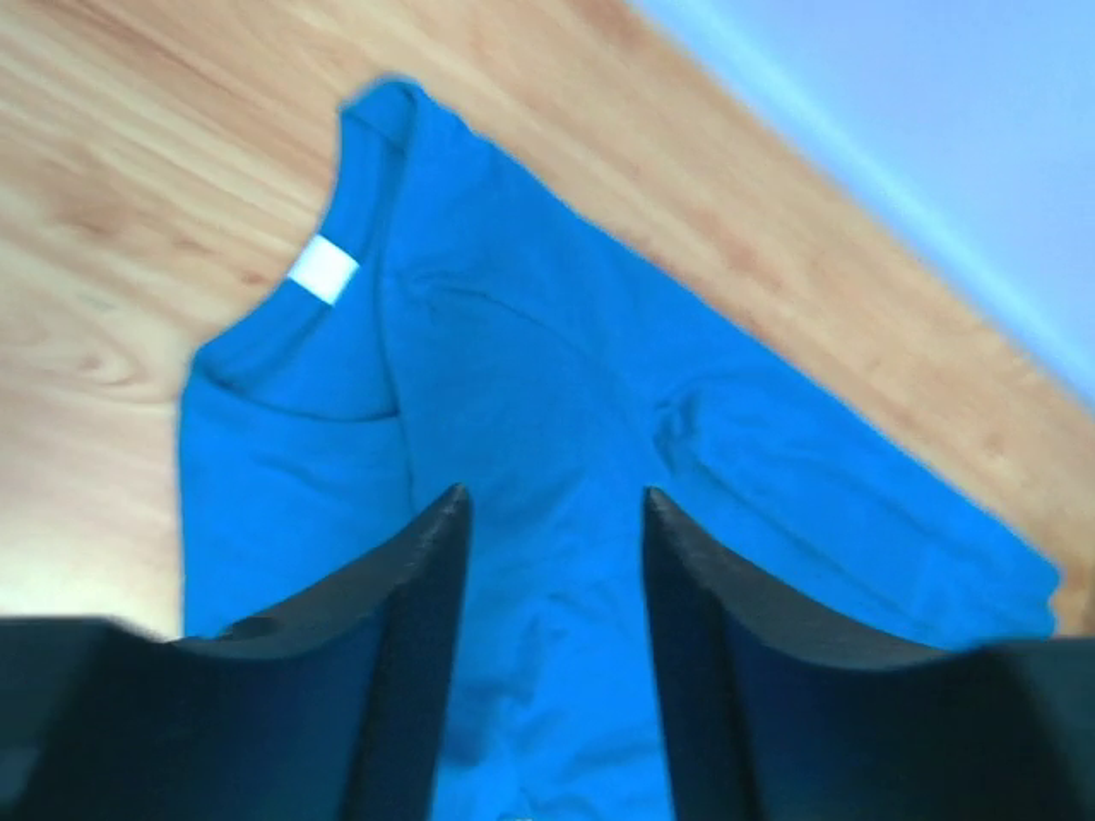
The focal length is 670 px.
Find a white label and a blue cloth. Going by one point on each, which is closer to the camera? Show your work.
White label: pixel (325, 265), depth ≈ 32.9 cm
Blue cloth: pixel (500, 351), depth ≈ 36.4 cm
Compare the depths: 32.9 < 36.4
Answer: white label
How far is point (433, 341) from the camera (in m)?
0.349
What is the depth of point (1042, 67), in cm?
36.0
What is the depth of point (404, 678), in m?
0.089
